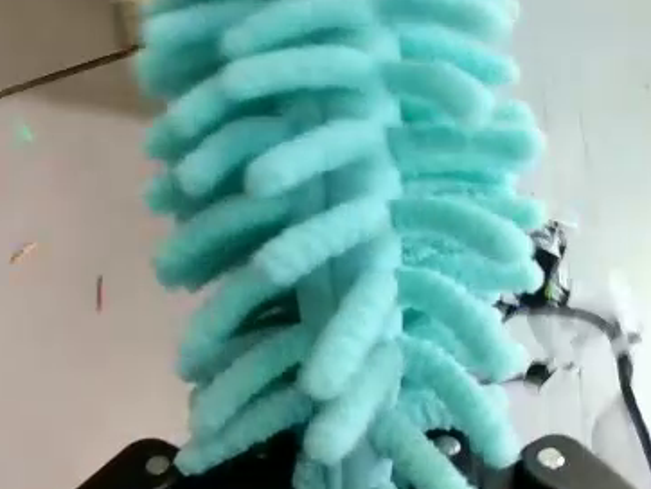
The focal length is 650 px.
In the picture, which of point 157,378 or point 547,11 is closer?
point 157,378

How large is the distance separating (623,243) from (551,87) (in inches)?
37.52

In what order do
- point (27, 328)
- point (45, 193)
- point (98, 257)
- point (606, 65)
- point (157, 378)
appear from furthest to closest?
1. point (606, 65)
2. point (157, 378)
3. point (98, 257)
4. point (45, 193)
5. point (27, 328)

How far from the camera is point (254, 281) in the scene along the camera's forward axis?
0.095 m

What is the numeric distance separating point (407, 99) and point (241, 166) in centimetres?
2.8

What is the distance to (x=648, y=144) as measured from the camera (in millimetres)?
3265

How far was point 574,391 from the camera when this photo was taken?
3311mm

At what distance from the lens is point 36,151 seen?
0.512 metres

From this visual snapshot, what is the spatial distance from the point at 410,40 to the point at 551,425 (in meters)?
3.639

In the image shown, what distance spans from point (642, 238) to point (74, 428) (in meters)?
3.388

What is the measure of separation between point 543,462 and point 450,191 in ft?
0.160

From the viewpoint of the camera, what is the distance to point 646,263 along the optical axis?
3.278 m

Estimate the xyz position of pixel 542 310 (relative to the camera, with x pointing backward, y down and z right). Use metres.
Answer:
(-1.059, 0.115, 0.365)

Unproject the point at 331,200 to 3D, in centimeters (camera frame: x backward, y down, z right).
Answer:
(-9.5, -0.6, 0.1)

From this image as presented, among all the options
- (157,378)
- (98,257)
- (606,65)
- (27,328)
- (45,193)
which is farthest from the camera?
(606,65)

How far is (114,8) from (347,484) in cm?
68.2

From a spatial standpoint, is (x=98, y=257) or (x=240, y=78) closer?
(x=240, y=78)

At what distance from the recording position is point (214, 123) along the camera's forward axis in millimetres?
98

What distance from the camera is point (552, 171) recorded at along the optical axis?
3.423 m

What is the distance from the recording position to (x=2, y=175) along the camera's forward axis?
468 mm

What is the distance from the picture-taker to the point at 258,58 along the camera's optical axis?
9.1 centimetres

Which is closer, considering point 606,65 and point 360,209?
point 360,209

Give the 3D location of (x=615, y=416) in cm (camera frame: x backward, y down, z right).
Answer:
(-101.3, 30.0, 49.2)
